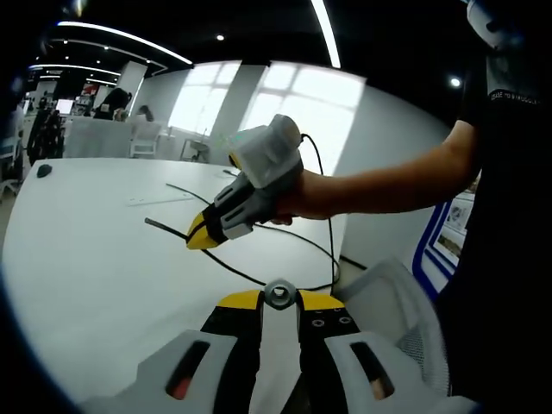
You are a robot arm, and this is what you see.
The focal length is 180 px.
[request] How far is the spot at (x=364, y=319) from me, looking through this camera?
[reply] About 12.0 in.
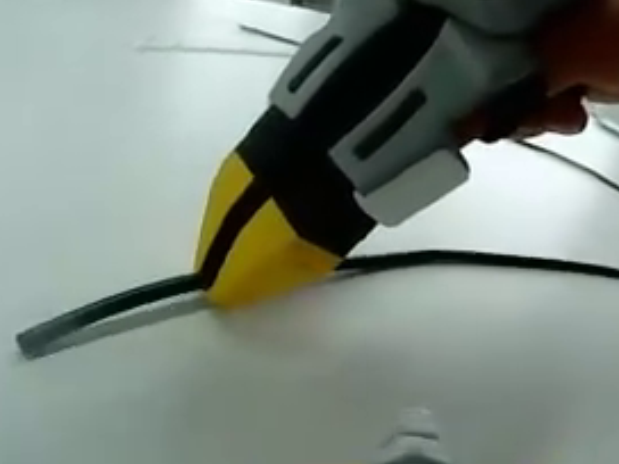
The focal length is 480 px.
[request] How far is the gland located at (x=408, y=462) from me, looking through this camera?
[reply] About 4.5 in.
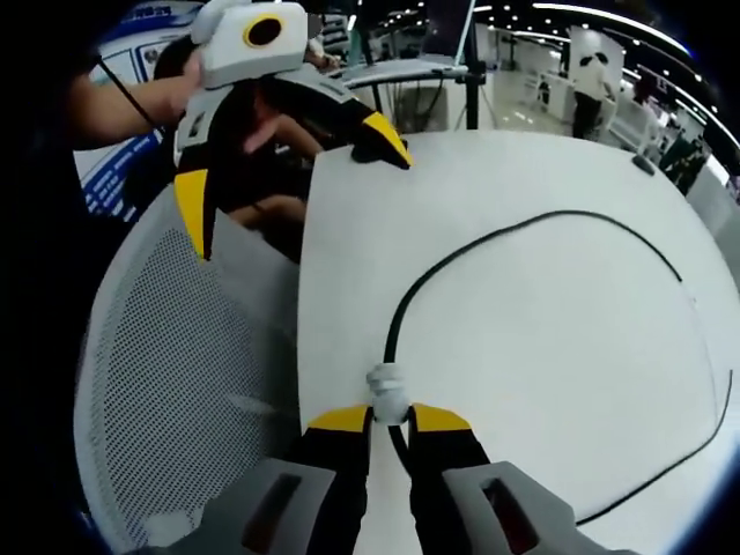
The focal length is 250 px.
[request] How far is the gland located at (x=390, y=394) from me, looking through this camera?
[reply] About 4.4 in.
